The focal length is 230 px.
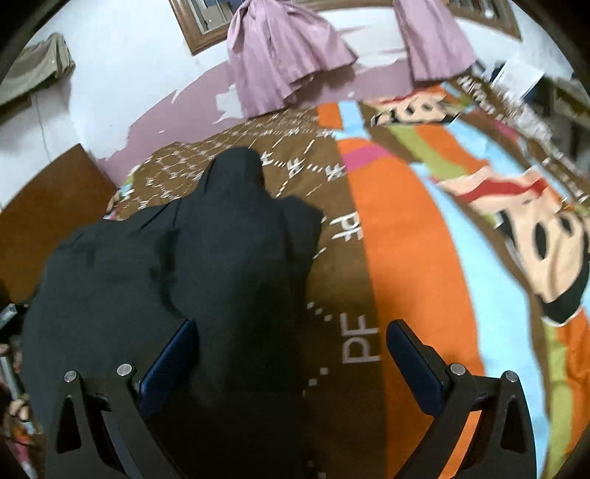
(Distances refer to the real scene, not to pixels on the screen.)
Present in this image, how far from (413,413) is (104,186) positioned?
5.004 feet

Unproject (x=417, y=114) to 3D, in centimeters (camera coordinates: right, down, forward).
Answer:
(37.5, -42.1, 49.6)

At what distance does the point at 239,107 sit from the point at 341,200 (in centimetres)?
89.3

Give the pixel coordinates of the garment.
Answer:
(207, 265)

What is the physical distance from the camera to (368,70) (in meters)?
0.65

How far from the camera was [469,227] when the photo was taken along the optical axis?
5.53 inches

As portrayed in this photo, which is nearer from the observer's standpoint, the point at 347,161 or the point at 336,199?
the point at 336,199

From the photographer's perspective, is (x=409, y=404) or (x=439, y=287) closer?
(x=409, y=404)

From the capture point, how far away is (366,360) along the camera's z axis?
110mm

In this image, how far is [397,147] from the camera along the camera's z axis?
40.2 centimetres

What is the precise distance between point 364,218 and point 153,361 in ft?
0.57

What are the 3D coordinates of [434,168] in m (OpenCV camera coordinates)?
(0.256, -0.157, 0.325)

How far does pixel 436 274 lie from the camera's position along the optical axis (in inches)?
5.03

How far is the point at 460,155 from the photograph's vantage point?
33.9 cm

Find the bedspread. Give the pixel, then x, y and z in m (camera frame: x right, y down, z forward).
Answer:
(424, 258), at (0.092, 0.002, 0.137)

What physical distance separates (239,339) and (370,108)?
2.452 ft

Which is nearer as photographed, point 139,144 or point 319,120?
point 319,120

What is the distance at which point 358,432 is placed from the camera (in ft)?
0.28

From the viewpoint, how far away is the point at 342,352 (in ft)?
0.39
